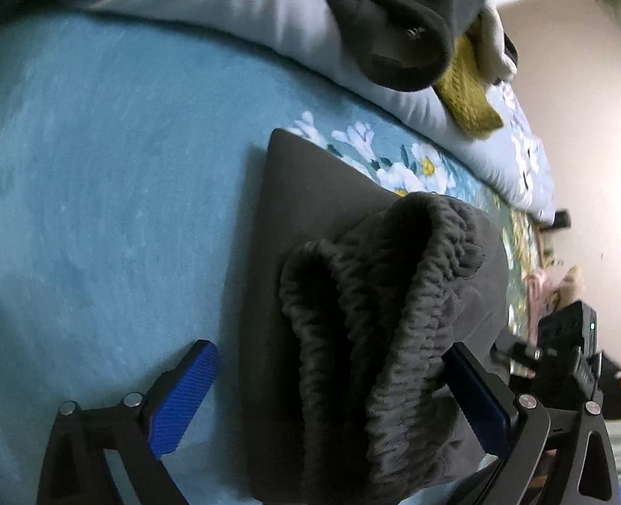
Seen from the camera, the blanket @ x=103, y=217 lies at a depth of 9 centimetres.
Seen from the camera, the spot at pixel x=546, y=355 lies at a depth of 14 centimetres.
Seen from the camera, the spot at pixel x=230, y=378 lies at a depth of 12 centimetres.
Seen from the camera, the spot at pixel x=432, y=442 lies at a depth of 8 centimetres.
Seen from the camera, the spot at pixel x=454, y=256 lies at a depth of 9 centimetres.
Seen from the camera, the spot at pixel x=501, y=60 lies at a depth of 19 centimetres.
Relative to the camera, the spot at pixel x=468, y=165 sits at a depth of 35 centimetres.
